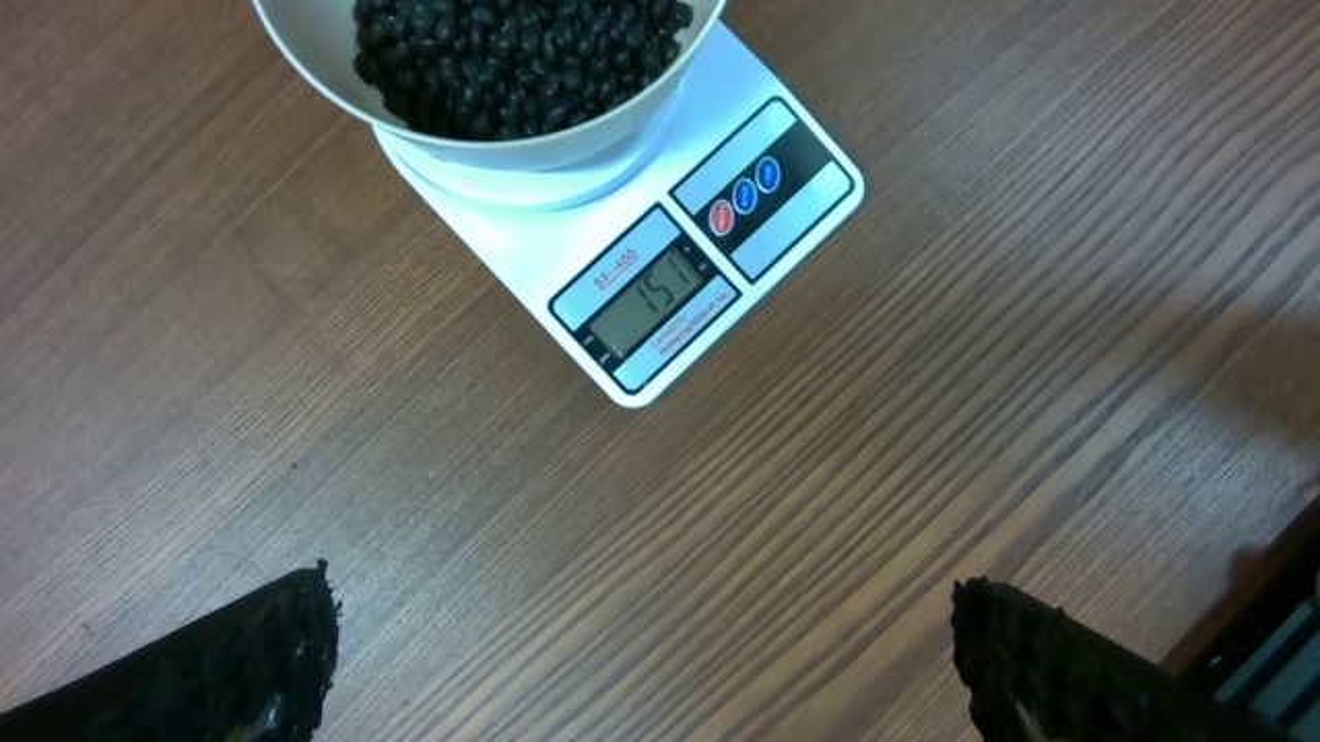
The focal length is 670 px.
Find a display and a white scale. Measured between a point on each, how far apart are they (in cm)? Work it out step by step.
Display: pixel (667, 285), depth ≈ 29.5 cm
White scale: pixel (640, 244), depth ≈ 29.2 cm
Difference across the image ≈ 2.1 cm
Depth difference = 29.5 - 29.2 = 0.3 cm
Total distance = sqrt(difference across the image^2 + depth difference^2) = sqrt(2.1^2 + 0.3^2) = 2.1 cm
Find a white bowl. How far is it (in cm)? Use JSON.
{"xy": [314, 54], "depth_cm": 23.0}
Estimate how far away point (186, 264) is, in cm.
30.9
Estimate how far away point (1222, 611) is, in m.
0.31
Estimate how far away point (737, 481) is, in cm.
30.8
